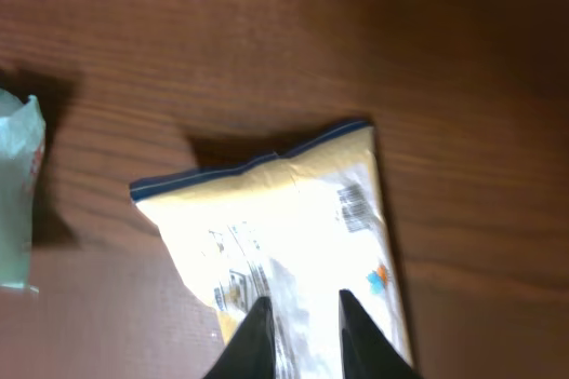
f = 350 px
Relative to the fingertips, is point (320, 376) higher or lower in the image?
Lower

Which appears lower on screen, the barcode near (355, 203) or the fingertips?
The fingertips

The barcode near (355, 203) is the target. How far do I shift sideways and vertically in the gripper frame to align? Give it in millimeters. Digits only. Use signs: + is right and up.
(36, -25)

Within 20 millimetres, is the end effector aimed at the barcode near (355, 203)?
Nope

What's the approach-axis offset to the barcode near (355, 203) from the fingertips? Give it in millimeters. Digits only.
123

